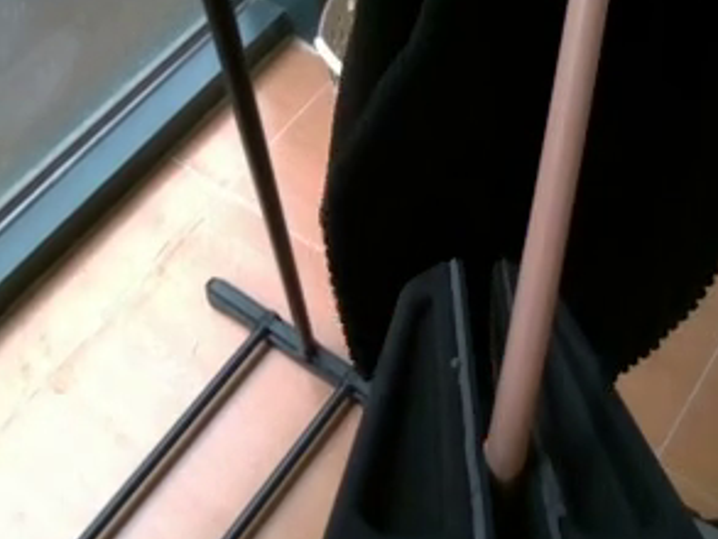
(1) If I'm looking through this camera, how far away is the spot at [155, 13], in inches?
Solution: Approximately 53.2 inches
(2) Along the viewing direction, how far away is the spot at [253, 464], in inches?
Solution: Approximately 43.9 inches
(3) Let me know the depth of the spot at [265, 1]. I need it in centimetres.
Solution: Approximately 148.5 centimetres
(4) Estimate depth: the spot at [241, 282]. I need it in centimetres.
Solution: Approximately 125.9 centimetres
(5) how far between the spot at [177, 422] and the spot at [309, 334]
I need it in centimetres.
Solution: Approximately 22.8 centimetres
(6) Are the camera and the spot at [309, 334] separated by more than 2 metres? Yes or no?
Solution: No
